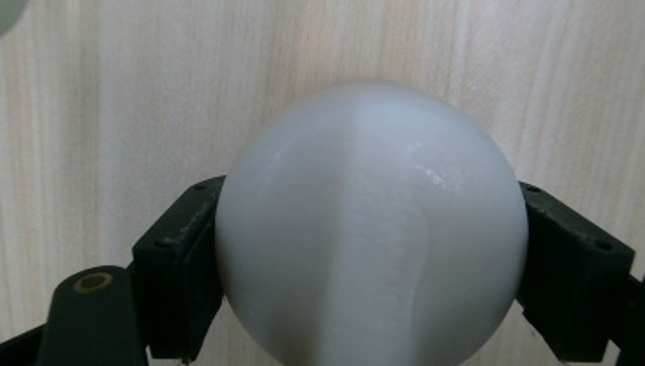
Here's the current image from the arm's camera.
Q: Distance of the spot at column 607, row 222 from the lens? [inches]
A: ~4.6 inches.
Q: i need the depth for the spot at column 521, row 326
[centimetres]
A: ~12.5 centimetres.
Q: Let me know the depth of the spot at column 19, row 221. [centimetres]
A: ~12.2 centimetres.
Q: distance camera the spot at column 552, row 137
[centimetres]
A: ~11.2 centimetres.
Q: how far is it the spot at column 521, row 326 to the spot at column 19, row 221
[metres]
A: ~0.168 metres.
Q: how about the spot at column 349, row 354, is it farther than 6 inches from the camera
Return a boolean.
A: False
